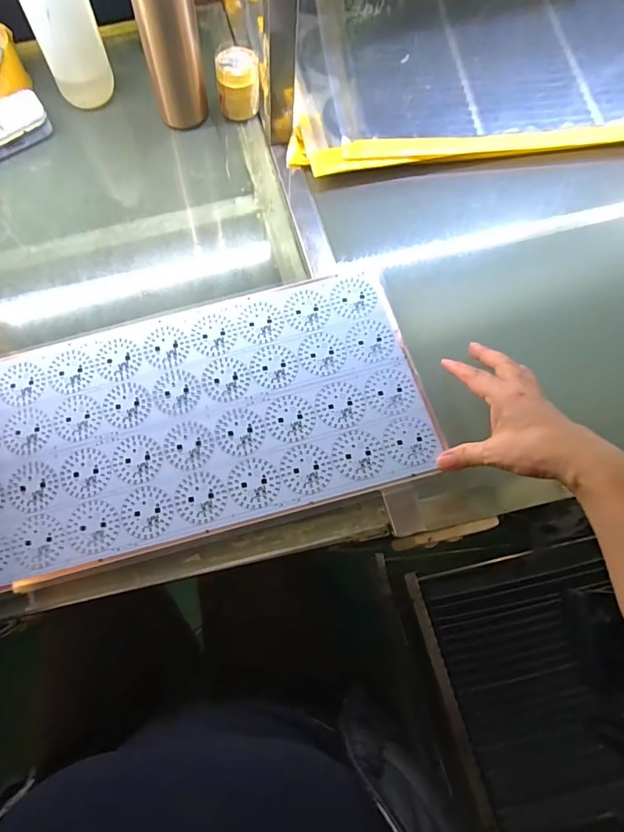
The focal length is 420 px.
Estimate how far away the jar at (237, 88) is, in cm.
52.0
